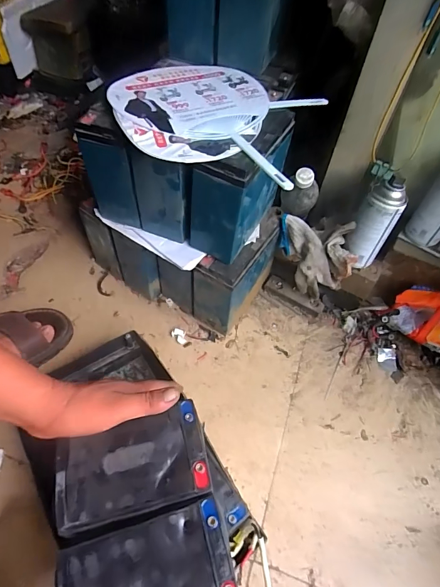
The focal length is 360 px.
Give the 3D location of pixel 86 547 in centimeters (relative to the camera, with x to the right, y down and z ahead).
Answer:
(-12.0, 22.8, 31.8)

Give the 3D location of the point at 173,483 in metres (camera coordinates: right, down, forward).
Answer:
(-0.047, 0.189, 0.354)

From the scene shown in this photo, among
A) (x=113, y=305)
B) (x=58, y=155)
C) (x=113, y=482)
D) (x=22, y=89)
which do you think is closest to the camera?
(x=113, y=482)

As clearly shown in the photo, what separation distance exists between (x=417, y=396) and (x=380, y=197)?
361 mm

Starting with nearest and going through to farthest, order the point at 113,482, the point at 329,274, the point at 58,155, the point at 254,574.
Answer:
the point at 113,482, the point at 254,574, the point at 329,274, the point at 58,155

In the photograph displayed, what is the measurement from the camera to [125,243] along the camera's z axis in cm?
61.2

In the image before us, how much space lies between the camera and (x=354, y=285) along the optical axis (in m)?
0.652

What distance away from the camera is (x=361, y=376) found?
0.654 metres

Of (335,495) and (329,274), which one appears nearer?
(335,495)

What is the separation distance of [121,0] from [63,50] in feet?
0.693

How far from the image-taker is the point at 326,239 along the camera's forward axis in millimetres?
617

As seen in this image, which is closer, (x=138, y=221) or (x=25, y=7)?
(x=138, y=221)

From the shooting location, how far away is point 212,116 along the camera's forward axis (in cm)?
48.7

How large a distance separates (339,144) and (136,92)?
0.334 meters

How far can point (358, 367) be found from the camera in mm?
664

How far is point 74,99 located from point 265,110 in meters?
0.801

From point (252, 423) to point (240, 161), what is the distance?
0.411 m

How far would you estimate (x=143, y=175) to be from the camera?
497 millimetres

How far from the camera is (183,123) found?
18.49 inches

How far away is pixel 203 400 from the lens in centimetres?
61.0

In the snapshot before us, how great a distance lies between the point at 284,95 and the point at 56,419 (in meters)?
0.551

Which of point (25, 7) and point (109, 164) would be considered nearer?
point (109, 164)

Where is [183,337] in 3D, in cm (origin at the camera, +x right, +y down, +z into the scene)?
(-6.9, 8.3, 66.9)
